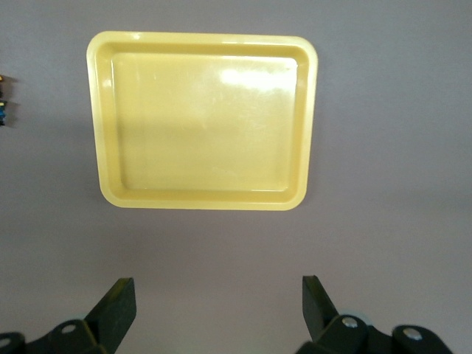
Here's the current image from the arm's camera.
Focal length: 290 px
Q1. With 0.15 m more along my pointing direction, would I still be short of the yellow tray at (203, 116)?
A1. yep

Q2. Tell me whether the yellow tray at (203, 116) is left or right of the end effector.
A2. left

Q3. Relative to the claw's center line in the wrist camera, how far up or down is the yellow tray at (203, 116) (metres)? A rough figure will do.
A3. up by 0.12

